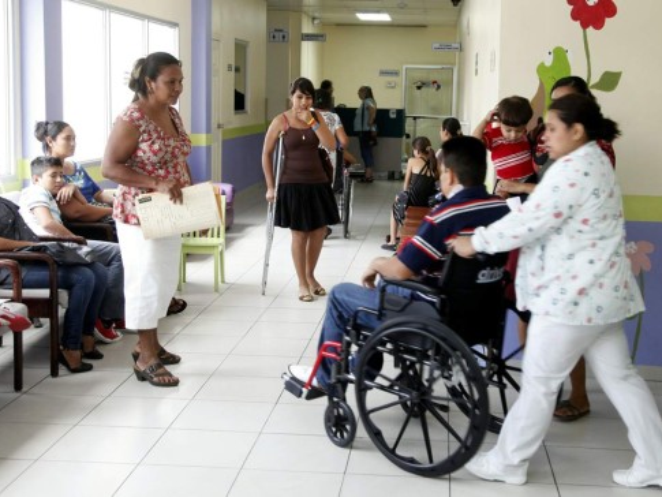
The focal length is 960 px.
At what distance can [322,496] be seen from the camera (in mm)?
3299

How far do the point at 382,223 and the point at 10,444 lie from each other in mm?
7082

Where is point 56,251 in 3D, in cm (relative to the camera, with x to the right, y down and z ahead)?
(-136, 2, 479)

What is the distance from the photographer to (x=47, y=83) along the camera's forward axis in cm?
655

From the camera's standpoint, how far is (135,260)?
442 cm

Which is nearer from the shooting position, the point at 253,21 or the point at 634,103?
the point at 634,103

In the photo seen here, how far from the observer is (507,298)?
149 inches

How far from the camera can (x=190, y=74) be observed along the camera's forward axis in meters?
10.8

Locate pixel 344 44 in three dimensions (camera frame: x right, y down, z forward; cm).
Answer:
(30, -448, 2106)

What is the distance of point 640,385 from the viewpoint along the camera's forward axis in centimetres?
337

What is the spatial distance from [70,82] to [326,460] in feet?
16.5

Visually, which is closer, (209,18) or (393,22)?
(209,18)

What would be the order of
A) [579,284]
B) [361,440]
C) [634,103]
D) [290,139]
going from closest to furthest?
[579,284]
[361,440]
[634,103]
[290,139]

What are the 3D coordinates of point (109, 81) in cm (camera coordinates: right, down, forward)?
(-197, -149, 862)

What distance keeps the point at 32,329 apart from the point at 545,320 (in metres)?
3.36

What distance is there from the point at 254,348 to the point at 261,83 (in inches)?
389

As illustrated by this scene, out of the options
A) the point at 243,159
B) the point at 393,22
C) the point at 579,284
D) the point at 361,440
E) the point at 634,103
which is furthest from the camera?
the point at 393,22

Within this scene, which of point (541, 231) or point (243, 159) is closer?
point (541, 231)

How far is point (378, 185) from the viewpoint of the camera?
15.0m

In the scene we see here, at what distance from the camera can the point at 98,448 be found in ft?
12.2

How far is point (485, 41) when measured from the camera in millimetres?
6611

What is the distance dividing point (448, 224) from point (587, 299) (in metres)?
0.55

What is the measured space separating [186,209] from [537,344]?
6.05ft
